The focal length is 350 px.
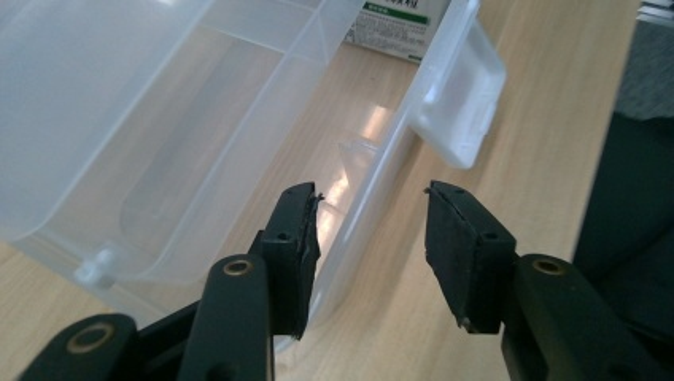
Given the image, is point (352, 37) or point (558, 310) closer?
point (558, 310)

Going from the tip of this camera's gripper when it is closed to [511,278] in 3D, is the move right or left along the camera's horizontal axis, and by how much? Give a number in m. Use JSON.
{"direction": "right", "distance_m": 0.028}

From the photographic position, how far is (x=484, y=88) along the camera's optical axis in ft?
0.601

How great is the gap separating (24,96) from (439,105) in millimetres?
336

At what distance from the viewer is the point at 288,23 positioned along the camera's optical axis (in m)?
0.290

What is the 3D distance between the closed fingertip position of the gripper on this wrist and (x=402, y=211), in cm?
11.8

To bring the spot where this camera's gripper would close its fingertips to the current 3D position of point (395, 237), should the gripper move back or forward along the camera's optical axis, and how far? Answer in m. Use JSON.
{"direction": "forward", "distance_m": 0.109}

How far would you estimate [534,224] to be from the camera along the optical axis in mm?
210

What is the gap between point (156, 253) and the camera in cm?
24.1

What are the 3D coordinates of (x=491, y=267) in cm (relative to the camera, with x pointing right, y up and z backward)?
(3.4, -1.7, -7.5)

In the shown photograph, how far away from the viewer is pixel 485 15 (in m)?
0.269

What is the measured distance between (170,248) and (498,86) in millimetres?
232

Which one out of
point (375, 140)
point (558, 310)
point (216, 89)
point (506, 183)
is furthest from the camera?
point (216, 89)

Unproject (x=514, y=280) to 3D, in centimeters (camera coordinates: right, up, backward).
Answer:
(3.7, -1.9, -7.2)

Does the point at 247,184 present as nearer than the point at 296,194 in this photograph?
No

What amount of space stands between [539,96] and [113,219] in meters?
0.319

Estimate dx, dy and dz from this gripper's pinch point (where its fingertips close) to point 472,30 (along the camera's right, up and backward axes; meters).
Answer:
(0.057, 0.086, -0.055)

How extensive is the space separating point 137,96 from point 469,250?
0.991 ft

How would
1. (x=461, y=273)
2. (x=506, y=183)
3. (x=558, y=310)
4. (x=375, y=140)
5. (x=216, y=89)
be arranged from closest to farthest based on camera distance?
1. (x=558, y=310)
2. (x=461, y=273)
3. (x=506, y=183)
4. (x=375, y=140)
5. (x=216, y=89)

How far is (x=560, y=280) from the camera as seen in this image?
6.5 centimetres

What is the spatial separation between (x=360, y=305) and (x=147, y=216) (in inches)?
6.55

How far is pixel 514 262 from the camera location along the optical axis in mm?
73

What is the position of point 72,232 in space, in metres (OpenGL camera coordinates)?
(-0.198, -0.031, -0.256)

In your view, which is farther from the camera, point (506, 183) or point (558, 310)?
point (506, 183)

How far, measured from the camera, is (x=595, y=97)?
0.229m

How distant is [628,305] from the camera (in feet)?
0.795

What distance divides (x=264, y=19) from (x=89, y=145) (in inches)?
6.97
